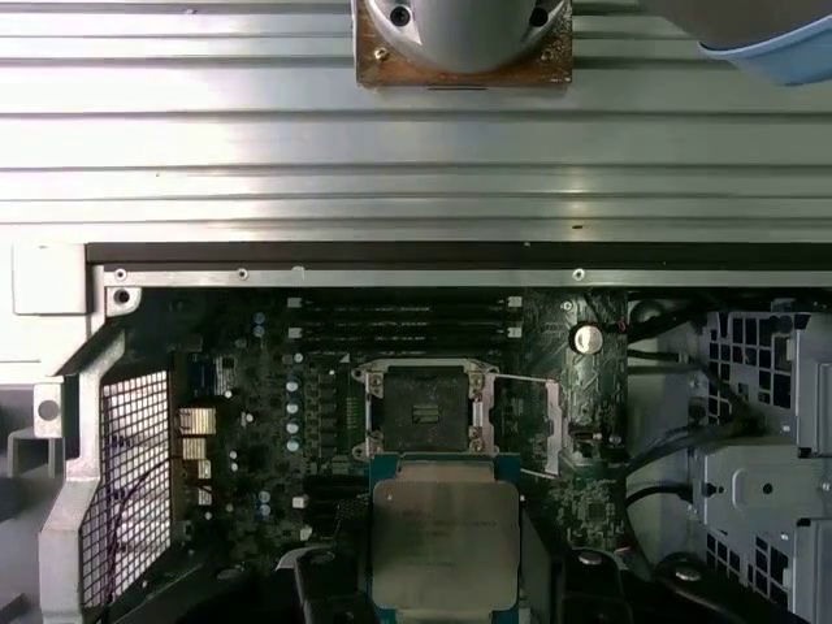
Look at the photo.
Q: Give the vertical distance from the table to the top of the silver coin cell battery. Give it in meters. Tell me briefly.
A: Its top is 0.026 m up.
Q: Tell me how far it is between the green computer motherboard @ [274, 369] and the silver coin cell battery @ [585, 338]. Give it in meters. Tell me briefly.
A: 0.217 m or so.
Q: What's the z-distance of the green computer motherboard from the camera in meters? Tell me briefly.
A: Estimated at 0.359 m.
